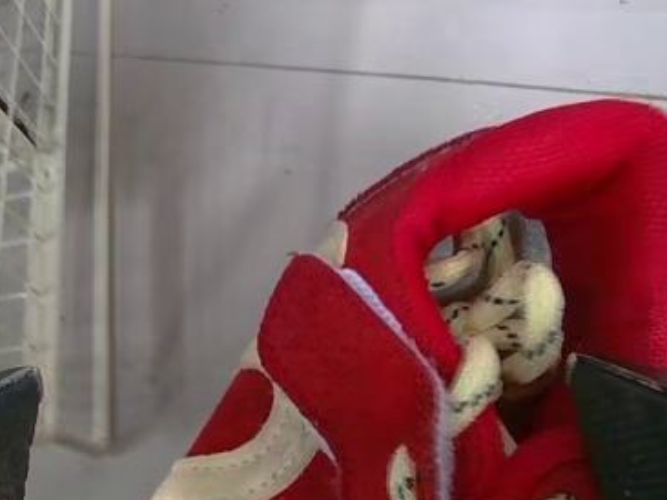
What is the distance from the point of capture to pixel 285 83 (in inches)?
7.84

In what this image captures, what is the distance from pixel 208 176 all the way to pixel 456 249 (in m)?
0.094

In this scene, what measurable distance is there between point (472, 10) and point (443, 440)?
0.145 meters

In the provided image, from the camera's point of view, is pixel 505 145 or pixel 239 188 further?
pixel 239 188

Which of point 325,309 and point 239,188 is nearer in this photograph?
point 325,309

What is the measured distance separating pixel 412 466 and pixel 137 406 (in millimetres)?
96

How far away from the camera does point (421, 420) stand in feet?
0.283

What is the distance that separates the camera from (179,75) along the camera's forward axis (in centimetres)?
20.4

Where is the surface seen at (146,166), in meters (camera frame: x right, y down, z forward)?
(-0.051, -0.023, 0.192)

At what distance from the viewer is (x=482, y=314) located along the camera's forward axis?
10.4 centimetres

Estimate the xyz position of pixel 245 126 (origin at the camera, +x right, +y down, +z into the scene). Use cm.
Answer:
(-2.5, -3.3, 19.5)

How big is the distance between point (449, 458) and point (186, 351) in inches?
3.79

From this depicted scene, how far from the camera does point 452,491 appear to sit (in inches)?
3.40

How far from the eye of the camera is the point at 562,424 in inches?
3.98

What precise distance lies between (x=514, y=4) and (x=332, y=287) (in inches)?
5.23

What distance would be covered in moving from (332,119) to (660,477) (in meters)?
0.131

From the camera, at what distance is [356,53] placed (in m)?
0.201

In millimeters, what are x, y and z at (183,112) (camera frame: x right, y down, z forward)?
(-42, -38, 199)

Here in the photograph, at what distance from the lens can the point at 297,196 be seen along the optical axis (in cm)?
18.5

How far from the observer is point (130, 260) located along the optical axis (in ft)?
0.593
